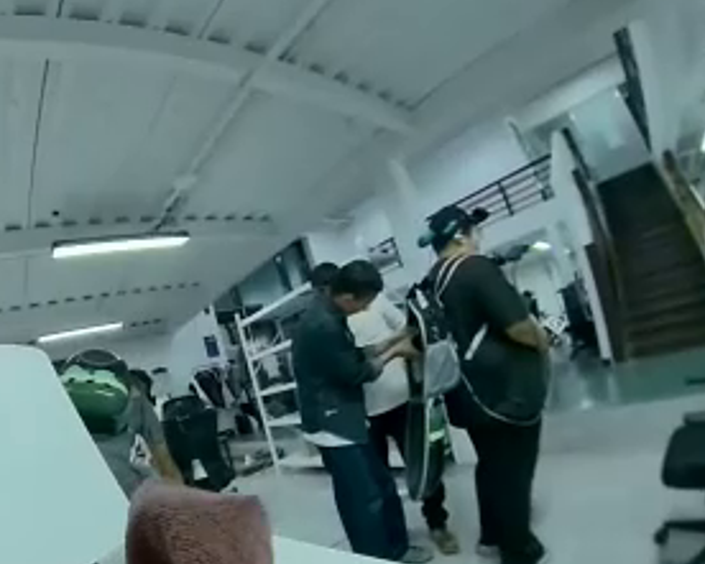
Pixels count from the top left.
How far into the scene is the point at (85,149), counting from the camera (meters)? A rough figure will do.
In this image, the depth of the point at (85,149) is roughly 2.2 m.

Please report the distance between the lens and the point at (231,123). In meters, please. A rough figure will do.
The distance between the lens and the point at (231,123) is 2.8 m.

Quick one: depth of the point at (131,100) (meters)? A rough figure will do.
The camera's distance to the point at (131,100) comes out to 2.1 m.

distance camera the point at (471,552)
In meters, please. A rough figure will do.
As far as I can tell, the point at (471,552) is 1.7 m from the camera.

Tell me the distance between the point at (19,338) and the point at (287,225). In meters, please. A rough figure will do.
Straight-line distance, the point at (19,338) to the point at (287,225): 3.7 m.

